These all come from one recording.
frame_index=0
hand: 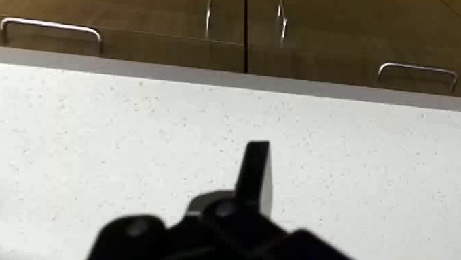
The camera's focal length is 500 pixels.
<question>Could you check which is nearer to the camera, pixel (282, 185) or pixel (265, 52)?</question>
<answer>Pixel (282, 185)</answer>
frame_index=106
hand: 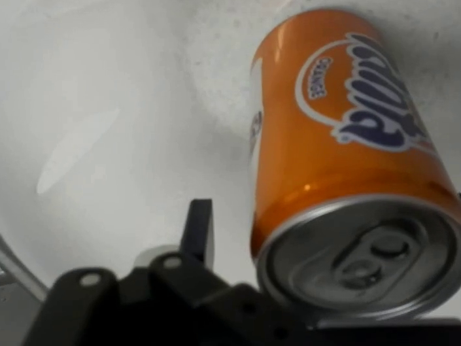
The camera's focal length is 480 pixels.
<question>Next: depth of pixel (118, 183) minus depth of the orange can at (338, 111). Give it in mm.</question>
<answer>68 millimeters</answer>
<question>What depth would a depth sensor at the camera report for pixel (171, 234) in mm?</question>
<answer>221 millimeters</answer>
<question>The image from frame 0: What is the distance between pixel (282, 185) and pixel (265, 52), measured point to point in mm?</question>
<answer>198 millimeters</answer>
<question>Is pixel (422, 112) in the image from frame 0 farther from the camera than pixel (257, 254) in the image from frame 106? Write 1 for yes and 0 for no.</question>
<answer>1</answer>
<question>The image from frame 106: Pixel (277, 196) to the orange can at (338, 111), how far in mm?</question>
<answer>29 millimeters</answer>
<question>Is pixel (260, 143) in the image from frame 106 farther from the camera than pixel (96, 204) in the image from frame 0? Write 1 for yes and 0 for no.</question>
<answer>0</answer>
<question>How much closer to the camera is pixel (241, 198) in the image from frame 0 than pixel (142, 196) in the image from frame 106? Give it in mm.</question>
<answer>86 millimeters</answer>
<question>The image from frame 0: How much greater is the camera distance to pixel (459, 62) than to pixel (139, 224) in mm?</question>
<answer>589 millimeters</answer>
